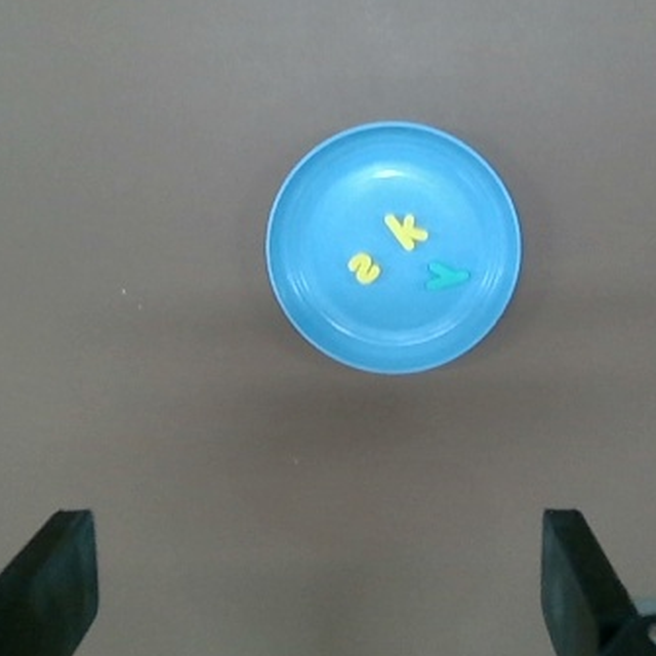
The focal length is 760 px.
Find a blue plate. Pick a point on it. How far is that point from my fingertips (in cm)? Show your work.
Where the fingertips would meet: at (321, 526), depth ≈ 16.4 cm
Blue plate: at (391, 223), depth ≈ 60.2 cm
Ahead = object depth - fingertip depth = 60.2 - 16.4 = 43.8 cm
Right of the fingertips ≈ 2.8 cm
Down from the fingertips ≈ -7.6 cm
Total distance = √(ahead² + right² + down²) = √(43.8² + 2.8² + (-7.6)²) = 44.5 cm
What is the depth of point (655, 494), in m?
0.630
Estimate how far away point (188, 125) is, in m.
0.606
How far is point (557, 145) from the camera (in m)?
0.597
